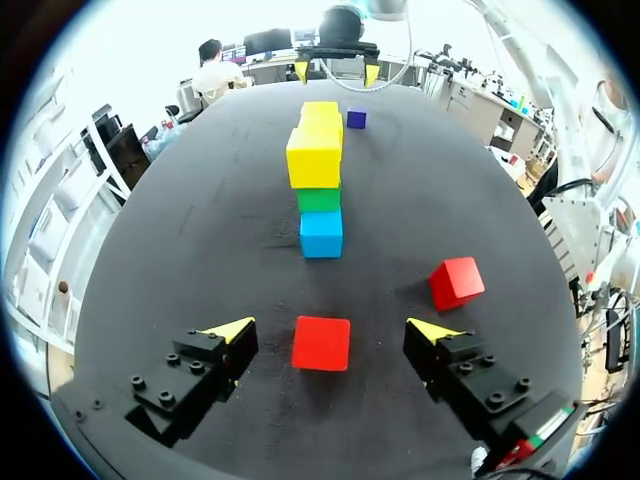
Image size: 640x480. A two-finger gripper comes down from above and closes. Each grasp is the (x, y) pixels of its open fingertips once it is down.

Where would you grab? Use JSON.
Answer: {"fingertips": [[438, 257], [460, 323]]}

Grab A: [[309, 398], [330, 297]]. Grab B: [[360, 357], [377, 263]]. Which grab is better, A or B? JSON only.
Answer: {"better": "A", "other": "finger_hits_object"}

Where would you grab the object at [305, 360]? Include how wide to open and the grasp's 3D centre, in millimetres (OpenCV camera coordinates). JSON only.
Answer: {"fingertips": [[281, 345], [361, 349]], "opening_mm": 52, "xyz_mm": [-5, 67, 125]}

